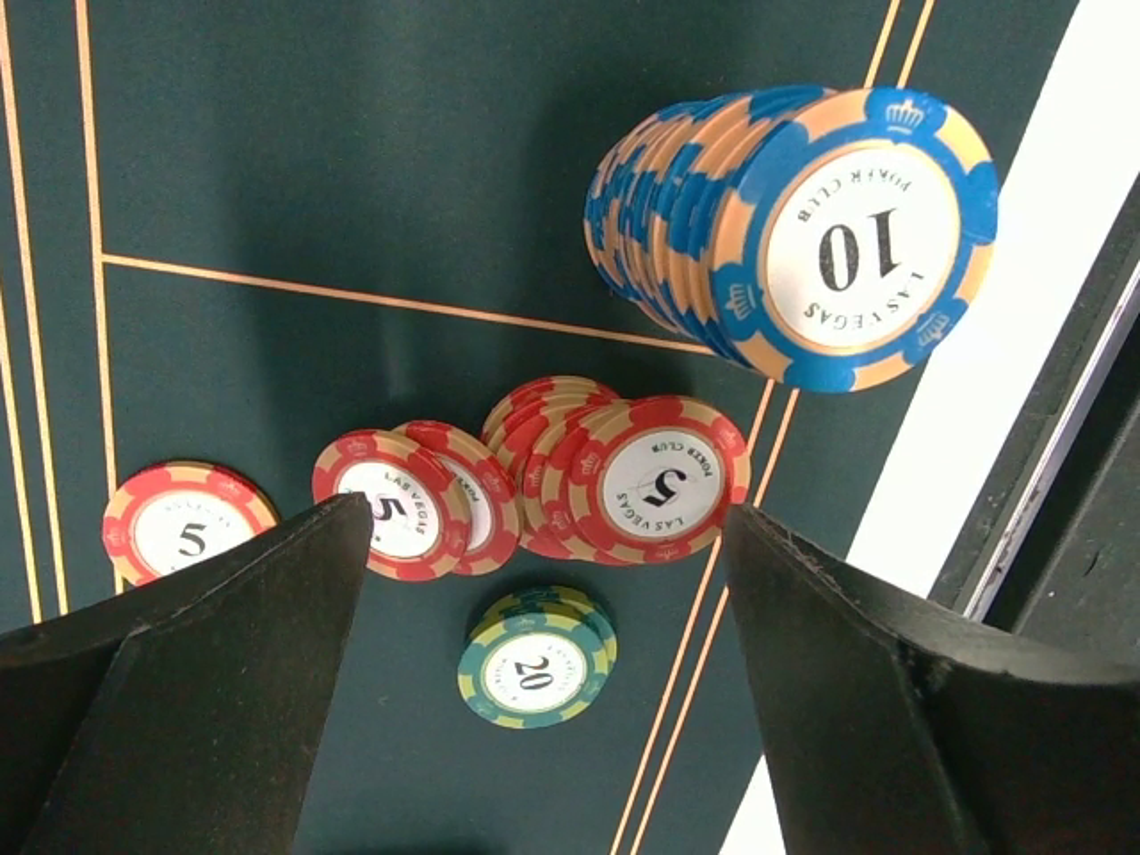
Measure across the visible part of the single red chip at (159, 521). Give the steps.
True size ≈ 3.8 cm
Opposite edges: (106, 546), (248, 481)
Size in the image = √((248 − 106)² + (546 − 481)²) = 156 px
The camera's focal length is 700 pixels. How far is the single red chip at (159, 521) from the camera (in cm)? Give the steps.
Depth = focal length × true size / size in the image = 700 × 3.8 / 156 = 17.1 cm
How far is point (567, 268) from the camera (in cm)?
15.4
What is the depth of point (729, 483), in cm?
14.9
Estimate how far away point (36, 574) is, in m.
0.168
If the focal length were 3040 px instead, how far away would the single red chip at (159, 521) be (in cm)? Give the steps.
Depth = focal length × true size / size in the image = 3040 × 3.8 / 156 = 74.1 cm
